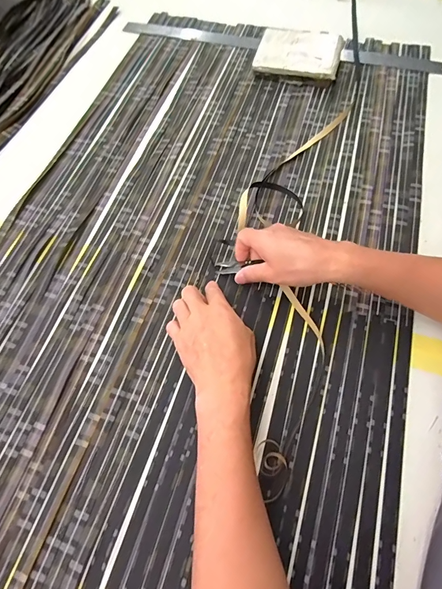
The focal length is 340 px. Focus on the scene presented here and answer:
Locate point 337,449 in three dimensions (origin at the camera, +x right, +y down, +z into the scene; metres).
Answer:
(0.121, 0.160, 0.358)

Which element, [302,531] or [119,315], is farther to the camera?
[119,315]

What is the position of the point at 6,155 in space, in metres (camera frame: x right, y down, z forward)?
(-0.346, -0.227, 0.555)

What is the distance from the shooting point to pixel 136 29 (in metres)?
0.652

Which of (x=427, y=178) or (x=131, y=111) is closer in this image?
(x=427, y=178)

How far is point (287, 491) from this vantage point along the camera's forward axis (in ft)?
1.148

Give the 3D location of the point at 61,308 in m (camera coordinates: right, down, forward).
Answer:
(-0.204, 0.017, 0.451)

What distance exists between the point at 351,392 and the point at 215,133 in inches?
17.04

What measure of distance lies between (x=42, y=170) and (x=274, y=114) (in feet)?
1.262

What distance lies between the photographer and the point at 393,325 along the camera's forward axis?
396 millimetres

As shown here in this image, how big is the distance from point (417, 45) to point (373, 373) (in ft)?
2.003

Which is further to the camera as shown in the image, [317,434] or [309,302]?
[309,302]

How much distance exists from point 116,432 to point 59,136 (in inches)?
18.72

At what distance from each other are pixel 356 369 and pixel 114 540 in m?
0.300

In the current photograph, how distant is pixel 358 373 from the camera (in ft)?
1.255

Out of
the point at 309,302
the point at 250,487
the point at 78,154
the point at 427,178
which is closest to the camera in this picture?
the point at 250,487

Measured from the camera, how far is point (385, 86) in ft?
1.806

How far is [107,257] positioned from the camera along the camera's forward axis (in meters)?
0.473

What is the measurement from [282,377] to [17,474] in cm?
29.7

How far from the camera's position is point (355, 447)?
1.168 ft

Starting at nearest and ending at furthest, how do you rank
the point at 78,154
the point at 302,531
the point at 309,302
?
the point at 302,531 → the point at 309,302 → the point at 78,154

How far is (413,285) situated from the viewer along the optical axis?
1.116 ft

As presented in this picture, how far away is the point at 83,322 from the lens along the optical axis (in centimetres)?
43.9
